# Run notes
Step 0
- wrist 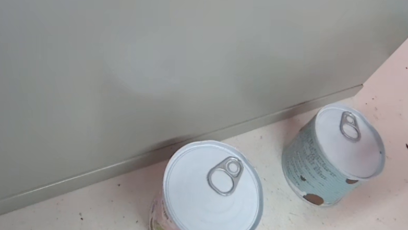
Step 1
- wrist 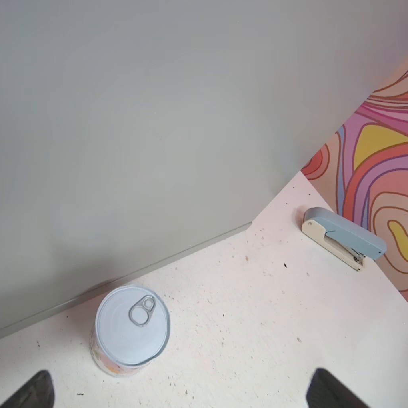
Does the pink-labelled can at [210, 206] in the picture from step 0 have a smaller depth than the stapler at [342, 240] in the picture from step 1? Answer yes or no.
yes
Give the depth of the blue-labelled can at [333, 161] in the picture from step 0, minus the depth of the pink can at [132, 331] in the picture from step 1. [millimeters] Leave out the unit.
42
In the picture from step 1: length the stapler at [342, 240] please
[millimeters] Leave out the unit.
154
